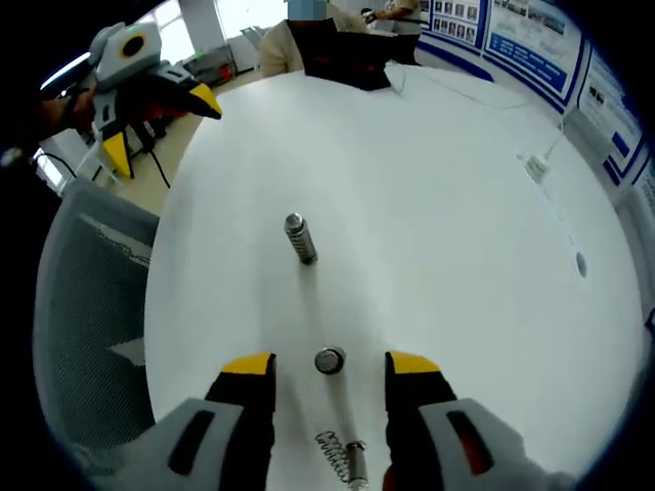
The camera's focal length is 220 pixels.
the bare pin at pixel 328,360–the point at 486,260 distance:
17.9 cm.
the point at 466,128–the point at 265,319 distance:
41.2 cm.
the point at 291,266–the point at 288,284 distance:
1.7 cm.
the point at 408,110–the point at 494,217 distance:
23.6 cm.
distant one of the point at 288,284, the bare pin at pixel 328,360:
The point at 288,284.
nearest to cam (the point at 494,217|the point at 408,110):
The point at 494,217.
